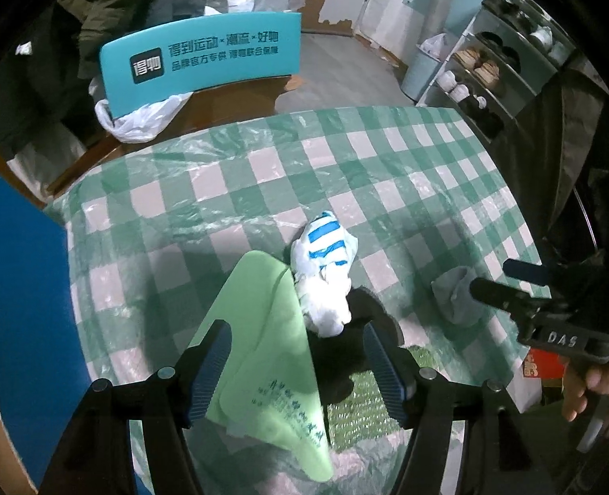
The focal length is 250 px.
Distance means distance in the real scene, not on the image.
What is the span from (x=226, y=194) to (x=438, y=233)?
0.239m

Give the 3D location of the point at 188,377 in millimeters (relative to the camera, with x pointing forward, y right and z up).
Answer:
(67, -38, -43)

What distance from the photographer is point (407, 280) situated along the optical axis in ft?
0.765

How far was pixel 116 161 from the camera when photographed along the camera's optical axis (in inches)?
7.06

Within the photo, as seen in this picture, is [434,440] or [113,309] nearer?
[434,440]

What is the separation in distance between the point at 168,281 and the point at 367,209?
200mm

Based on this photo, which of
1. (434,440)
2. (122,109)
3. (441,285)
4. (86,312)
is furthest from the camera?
(122,109)

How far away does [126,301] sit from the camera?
0.495 feet

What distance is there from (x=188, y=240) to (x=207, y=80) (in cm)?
30.7

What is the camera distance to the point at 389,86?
1.036 m

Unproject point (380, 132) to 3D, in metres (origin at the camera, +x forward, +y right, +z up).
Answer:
(0.282, 0.098, 0.148)

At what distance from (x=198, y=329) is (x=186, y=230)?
82 millimetres

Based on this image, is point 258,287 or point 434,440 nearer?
point 434,440

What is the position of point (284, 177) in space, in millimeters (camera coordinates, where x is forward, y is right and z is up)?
(233, -19, 68)

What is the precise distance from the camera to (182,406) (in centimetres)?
5.8

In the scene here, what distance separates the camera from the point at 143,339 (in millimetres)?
146

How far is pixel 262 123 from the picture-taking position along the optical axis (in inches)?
9.09

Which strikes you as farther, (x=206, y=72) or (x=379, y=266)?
(x=206, y=72)

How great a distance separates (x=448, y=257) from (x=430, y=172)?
0.381 ft

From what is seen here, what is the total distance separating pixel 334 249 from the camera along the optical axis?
17.2 cm

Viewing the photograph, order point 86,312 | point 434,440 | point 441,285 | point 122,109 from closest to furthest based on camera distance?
point 434,440 < point 86,312 < point 441,285 < point 122,109

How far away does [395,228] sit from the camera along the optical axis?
25.1 centimetres

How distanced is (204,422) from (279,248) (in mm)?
156
